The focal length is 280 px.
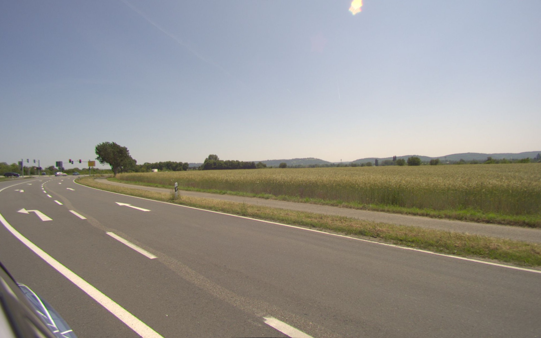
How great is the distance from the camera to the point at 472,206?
10851 millimetres

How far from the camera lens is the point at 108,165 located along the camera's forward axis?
76706mm

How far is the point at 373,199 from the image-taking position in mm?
13657

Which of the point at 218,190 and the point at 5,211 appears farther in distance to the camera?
the point at 218,190

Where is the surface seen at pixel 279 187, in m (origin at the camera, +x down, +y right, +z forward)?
(1.28, 0.93, 19.35)

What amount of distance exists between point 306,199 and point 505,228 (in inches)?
359

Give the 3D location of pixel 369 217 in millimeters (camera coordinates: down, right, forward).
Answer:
(1693, 3642, 9954)

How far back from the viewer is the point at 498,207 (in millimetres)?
10293

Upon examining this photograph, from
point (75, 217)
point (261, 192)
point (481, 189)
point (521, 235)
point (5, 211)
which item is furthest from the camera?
point (261, 192)

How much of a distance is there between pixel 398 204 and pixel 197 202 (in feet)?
31.6

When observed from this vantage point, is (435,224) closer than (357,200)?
Yes

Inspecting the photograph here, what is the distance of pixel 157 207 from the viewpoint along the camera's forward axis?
13042mm

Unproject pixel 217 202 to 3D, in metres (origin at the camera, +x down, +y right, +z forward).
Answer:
(1.74, -2.48, 14.36)

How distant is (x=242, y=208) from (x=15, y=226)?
7219mm

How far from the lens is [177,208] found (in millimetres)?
12305

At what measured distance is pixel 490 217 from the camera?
8.82 meters

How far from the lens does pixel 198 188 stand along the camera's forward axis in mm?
26706

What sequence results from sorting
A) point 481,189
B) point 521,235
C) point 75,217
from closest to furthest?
1. point 521,235
2. point 75,217
3. point 481,189

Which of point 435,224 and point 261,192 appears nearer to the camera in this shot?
point 435,224

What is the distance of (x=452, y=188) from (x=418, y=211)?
268 cm

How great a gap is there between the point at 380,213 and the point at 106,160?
3153 inches

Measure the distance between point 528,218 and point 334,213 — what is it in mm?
5671

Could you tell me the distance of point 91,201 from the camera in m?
16.1
